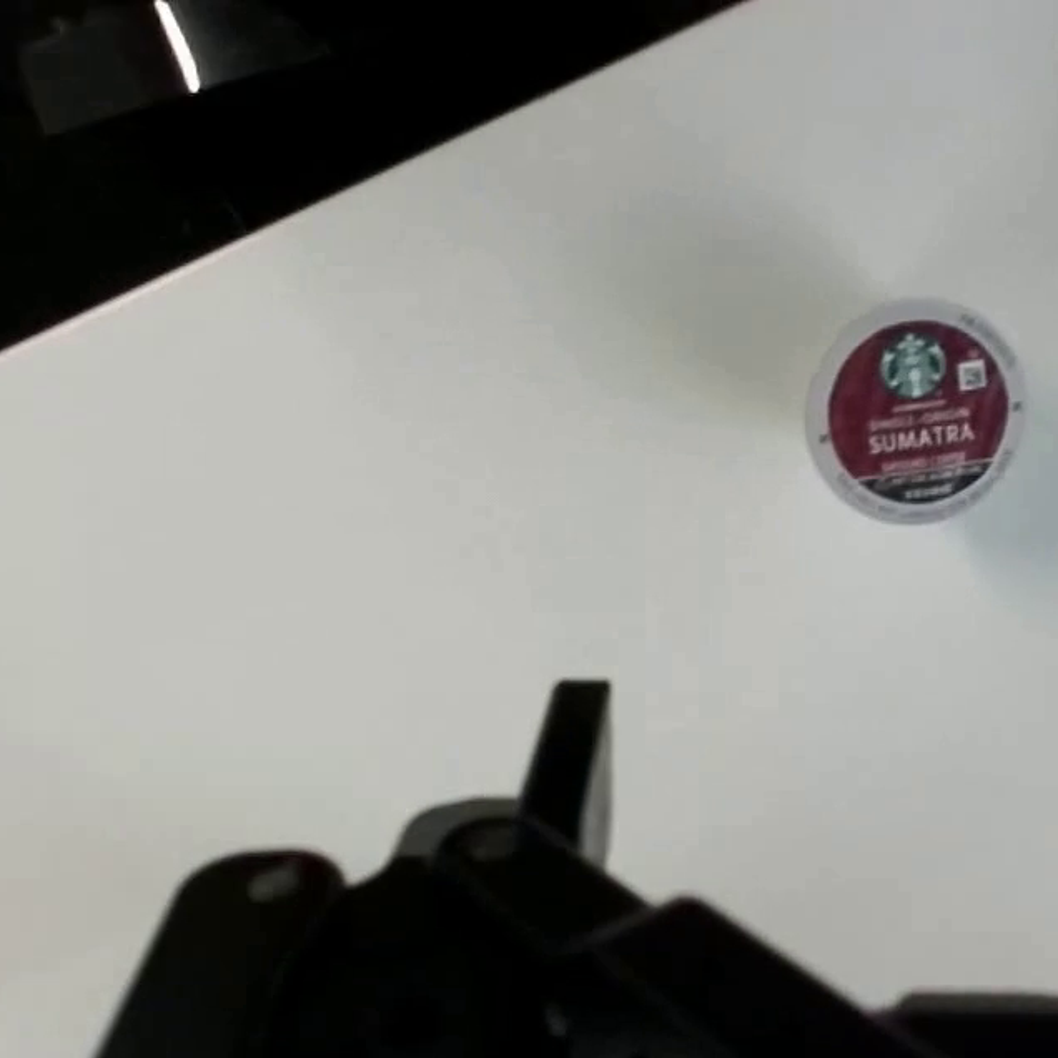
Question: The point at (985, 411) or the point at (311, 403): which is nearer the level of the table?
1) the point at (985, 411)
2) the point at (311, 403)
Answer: 2)

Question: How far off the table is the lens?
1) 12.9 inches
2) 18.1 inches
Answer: 1)

